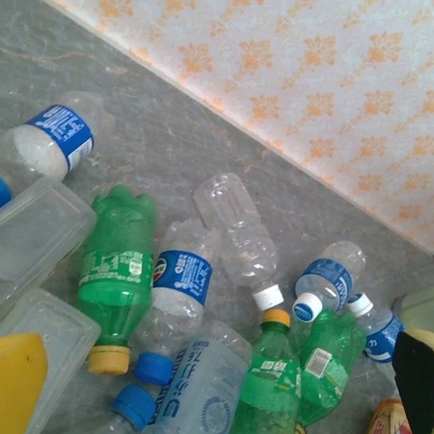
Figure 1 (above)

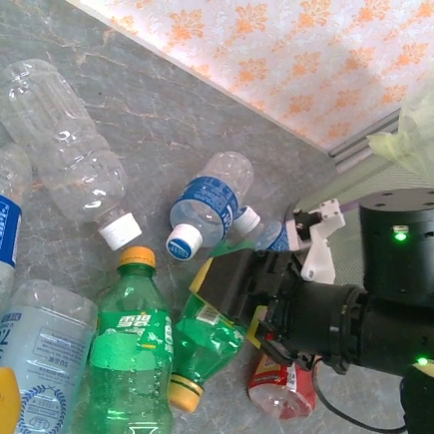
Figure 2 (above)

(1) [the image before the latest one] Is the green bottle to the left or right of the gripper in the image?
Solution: left
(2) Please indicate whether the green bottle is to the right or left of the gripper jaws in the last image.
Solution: left
